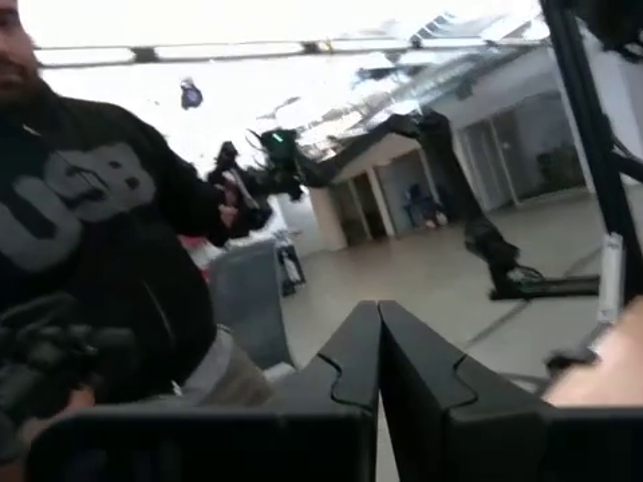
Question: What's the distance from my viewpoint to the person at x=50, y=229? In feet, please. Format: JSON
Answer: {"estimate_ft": 2}

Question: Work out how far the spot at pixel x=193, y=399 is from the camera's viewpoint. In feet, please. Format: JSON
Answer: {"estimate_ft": 3}

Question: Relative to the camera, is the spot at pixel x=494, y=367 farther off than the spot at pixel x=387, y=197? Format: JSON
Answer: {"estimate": false}

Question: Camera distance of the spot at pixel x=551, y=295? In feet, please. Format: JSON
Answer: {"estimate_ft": 3}

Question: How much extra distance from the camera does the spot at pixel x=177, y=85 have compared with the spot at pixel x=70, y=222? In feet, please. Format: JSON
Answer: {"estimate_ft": 13}

